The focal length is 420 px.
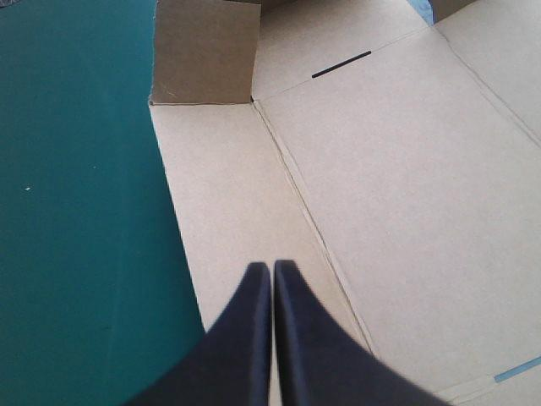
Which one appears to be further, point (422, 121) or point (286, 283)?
point (422, 121)

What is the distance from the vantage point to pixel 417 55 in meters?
0.375

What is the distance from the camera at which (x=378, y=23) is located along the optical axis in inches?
15.98

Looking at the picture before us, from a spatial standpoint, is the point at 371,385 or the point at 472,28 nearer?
the point at 371,385

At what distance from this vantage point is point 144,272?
33.0 cm

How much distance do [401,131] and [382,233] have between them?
0.297 feet

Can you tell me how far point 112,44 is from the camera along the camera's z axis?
489 mm

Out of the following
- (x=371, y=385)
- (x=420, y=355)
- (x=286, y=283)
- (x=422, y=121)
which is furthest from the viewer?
(x=422, y=121)

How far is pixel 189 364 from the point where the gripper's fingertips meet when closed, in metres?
0.052

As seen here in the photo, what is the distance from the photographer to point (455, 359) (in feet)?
0.827

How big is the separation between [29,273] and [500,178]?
0.379 metres

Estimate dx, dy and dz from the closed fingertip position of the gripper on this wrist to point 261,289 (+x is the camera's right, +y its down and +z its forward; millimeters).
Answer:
(-3, -6, -23)

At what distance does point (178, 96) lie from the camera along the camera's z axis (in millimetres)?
359

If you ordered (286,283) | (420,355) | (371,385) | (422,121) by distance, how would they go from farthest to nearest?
(422,121)
(420,355)
(286,283)
(371,385)

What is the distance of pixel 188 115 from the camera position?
0.358 metres

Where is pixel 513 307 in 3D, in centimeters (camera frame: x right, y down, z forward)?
(15.1, 7.7, 25.9)

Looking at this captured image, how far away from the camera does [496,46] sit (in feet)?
1.178

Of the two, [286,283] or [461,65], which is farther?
[461,65]

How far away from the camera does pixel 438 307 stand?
26.9 cm

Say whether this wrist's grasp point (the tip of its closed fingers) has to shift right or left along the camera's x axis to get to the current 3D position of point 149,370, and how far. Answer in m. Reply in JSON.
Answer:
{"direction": "left", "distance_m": 0.083}

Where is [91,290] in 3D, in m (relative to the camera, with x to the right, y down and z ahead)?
(-0.139, 0.086, 0.334)

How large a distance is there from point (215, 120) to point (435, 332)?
23.4 centimetres

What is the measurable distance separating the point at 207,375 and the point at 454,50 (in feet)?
1.237

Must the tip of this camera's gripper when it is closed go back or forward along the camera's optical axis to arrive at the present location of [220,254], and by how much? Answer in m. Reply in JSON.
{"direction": "forward", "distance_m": 0.163}

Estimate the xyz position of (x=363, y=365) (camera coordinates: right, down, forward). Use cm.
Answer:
(1.5, 3.0, 6.8)

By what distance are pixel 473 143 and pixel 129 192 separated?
0.941 feet

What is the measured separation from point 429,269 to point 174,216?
20.1cm
